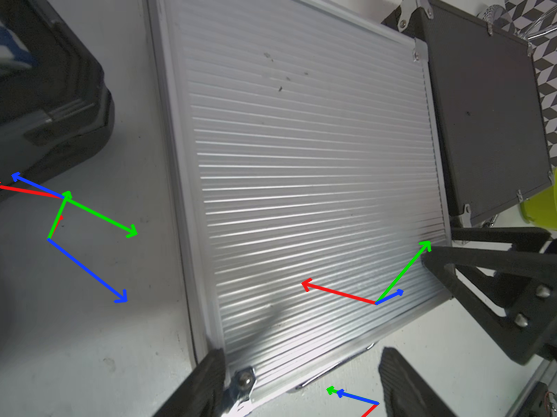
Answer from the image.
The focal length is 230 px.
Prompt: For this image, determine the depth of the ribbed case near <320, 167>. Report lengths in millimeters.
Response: 136 millimeters.

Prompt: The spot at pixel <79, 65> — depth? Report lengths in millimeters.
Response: 88 millimeters.

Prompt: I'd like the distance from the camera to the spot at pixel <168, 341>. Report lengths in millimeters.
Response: 138 millimeters.

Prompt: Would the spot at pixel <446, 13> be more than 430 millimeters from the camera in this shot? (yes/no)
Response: No.

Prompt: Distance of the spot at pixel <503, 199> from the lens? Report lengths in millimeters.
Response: 257 millimeters.

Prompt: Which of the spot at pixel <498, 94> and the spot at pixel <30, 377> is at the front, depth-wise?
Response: The spot at pixel <30, 377>.

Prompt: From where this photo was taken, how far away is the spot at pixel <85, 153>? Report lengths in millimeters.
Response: 110 millimeters.

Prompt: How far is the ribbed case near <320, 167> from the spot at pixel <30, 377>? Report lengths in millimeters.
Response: 173 millimeters.

